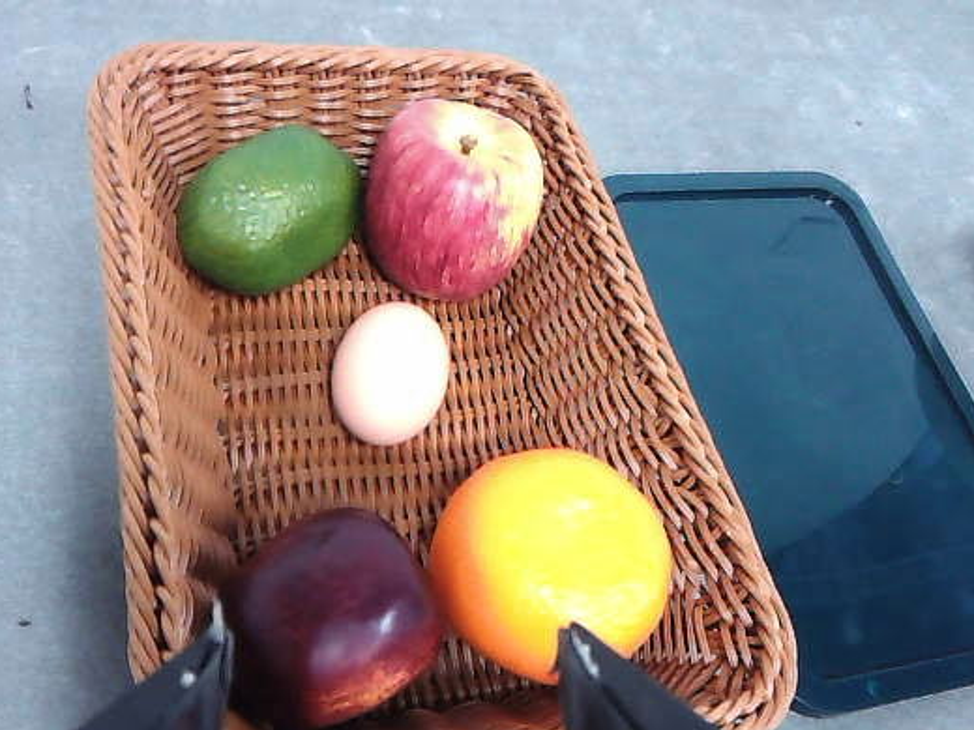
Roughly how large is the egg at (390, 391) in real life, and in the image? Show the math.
True size ≈ 5.3 cm
Endpoints: (390, 304), (390, 444)
Apparent size = 444 − 304 = 140 px
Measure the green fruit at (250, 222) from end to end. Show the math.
True size ≈ 7.6 cm
Endpoints: (186, 257), (354, 166)
Apparent size = √((354 − 186)² + (257 − 166)²) = 191 px
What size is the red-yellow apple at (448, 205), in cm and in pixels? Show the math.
True size ≈ 7.5 cm
Endpoints: (421, 295), (479, 109)
Apparent size = √((479 − 421)² + (295 − 109)²) = 195 px
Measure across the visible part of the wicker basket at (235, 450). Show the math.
True size ≈ 19.6 cm
Endpoints: (117, 417), (681, 375)
Apparent size = √((681 − 117)² + (417 − 375)²) = 566 px
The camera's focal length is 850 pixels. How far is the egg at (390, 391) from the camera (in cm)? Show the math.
Distance from the camera = focal length × true size ÷ apparent size = 850 × 5.3 ÷ 140 = 32.2 cm
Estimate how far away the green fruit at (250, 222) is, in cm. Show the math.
Distance from the camera = focal length × true size ÷ apparent size = 850 × 7.6 ÷ 191 = 33.8 cm
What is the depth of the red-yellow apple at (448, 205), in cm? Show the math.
Distance from the camera = focal length × true size ÷ apparent size = 850 × 7.5 ÷ 195 = 32.7 cm
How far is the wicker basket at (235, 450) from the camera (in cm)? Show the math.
Distance from the camera = focal length × true size ÷ apparent size = 850 × 19.6 ÷ 566 = 29.4 cm
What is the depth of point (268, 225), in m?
0.314
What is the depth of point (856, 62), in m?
0.546
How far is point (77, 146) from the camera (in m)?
0.391
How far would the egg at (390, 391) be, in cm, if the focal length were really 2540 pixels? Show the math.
Distance from the camera = focal length × true size ÷ apparent size = 2540 × 5.3 ÷ 140 = 96.2 cm
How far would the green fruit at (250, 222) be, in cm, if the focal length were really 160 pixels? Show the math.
Distance from the camera = focal length × true size ÷ apparent size = 160 × 7.6 ÷ 191 = 6.4 cm
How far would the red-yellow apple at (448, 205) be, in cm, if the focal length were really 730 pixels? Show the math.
Distance from the camera = focal length × true size ÷ apparent size = 730 × 7.5 ÷ 195 = 28.1 cm
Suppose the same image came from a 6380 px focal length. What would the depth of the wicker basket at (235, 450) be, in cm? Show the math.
Distance from the camera = focal length × true size ÷ apparent size = 6380 × 19.6 ÷ 566 = 220.9 cm
